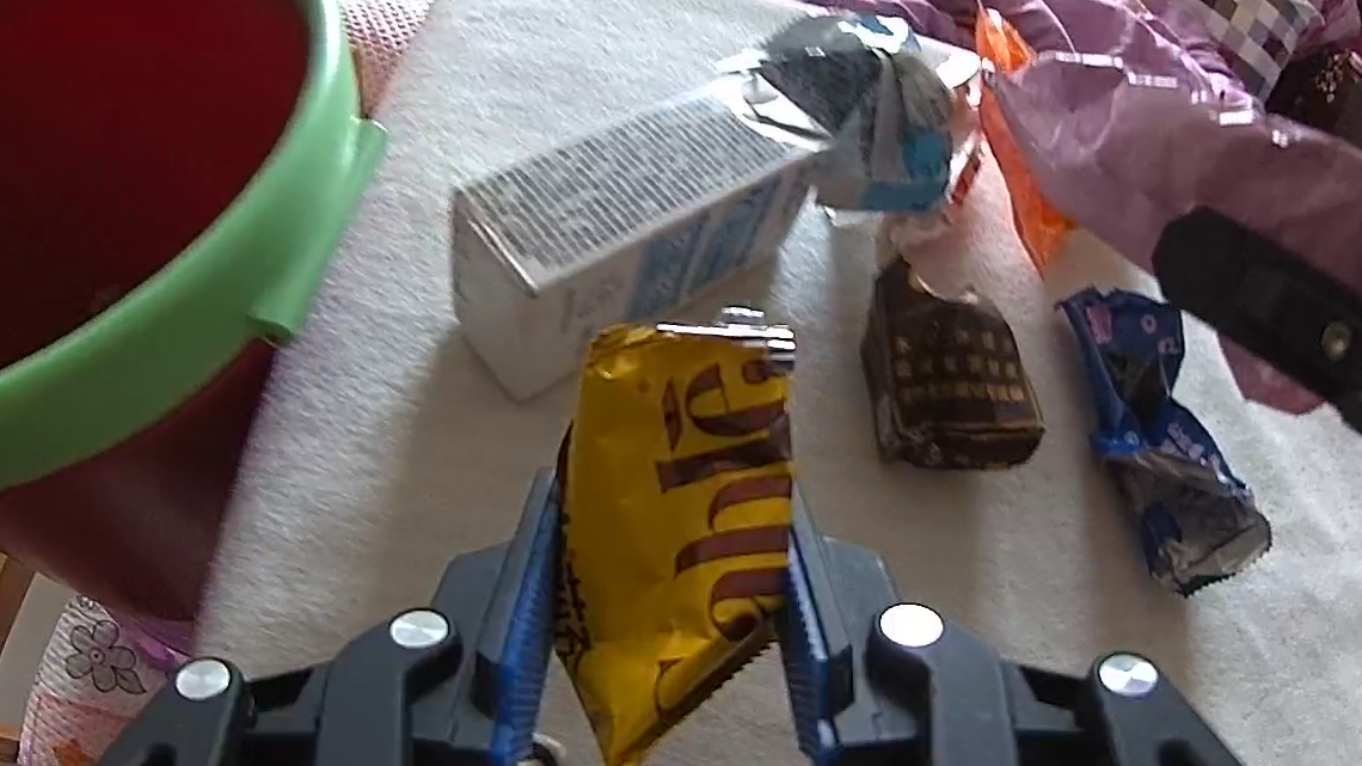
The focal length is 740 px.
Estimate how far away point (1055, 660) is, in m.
0.179
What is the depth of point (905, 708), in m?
0.067
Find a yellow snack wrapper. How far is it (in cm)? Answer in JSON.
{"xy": [676, 473], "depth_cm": 9.7}
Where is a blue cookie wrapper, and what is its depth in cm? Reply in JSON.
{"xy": [1201, 527], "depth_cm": 19.2}
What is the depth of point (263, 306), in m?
0.154
